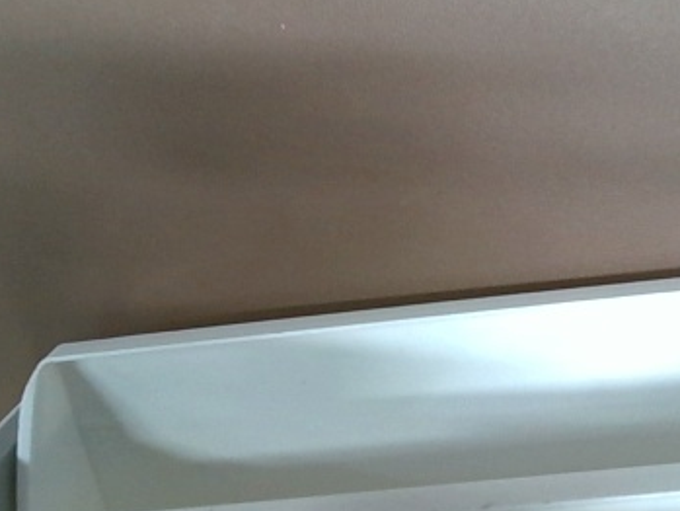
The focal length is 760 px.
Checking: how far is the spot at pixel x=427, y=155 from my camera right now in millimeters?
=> 240mm, roughly.
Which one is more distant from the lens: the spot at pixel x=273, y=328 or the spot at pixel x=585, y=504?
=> Farther: the spot at pixel x=273, y=328
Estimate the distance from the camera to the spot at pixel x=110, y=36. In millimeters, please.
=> Somewhere near 236mm.
